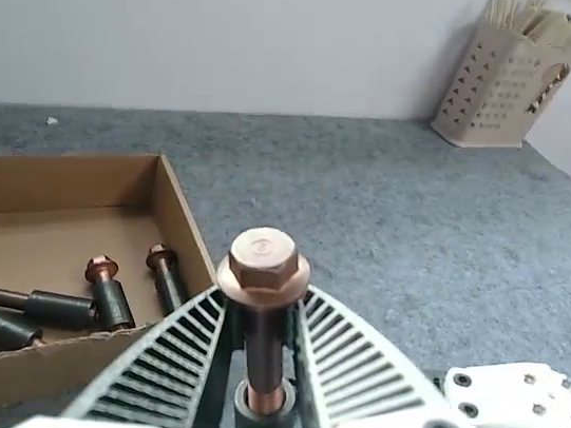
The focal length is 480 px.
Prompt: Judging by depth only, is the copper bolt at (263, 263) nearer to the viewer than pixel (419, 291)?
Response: Yes.

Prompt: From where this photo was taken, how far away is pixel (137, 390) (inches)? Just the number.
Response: 3.4

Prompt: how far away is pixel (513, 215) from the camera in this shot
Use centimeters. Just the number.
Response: 54.2

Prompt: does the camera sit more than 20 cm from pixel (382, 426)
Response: No.

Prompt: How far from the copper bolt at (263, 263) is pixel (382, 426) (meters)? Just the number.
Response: 0.044

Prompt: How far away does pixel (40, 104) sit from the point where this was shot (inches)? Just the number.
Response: 17.7

